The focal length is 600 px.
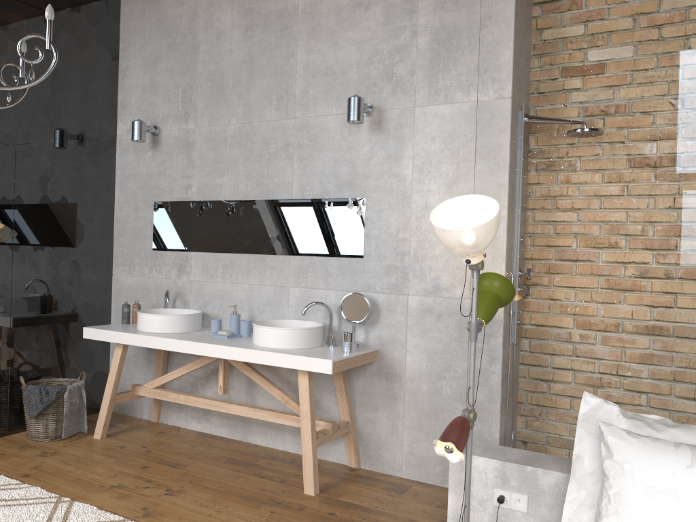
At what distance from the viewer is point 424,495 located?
3377 mm

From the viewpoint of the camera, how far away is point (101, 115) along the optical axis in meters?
4.74

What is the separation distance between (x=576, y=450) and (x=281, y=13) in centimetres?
329

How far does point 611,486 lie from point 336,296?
7.14ft

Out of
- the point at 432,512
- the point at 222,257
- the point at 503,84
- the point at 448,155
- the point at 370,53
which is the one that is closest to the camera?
the point at 503,84

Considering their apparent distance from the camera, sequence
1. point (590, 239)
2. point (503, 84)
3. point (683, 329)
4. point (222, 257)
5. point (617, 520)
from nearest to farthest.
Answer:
point (617, 520) → point (683, 329) → point (590, 239) → point (503, 84) → point (222, 257)

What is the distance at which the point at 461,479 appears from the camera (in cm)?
259

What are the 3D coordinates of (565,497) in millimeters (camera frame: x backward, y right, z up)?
(-2179, 787, -854)

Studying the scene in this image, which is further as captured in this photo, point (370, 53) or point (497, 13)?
point (370, 53)

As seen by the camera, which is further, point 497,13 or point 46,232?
point 46,232

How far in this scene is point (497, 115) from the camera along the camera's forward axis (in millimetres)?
2737

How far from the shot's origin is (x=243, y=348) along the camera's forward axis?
3.51 m

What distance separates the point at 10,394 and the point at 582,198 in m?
3.89

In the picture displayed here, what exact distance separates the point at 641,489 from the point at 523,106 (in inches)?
63.7

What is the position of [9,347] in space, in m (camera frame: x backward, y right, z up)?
(-4.15, -2.33, -0.60)

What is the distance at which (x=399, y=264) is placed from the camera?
12.0 ft

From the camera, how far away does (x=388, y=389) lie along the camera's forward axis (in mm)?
3684

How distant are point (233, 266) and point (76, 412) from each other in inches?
57.6

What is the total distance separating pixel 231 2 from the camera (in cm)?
431

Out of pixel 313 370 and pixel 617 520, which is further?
pixel 313 370

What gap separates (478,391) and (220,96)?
2832 mm

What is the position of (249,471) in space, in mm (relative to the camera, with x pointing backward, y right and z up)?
(-3650, -599, -1274)

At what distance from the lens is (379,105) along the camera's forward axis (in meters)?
3.73
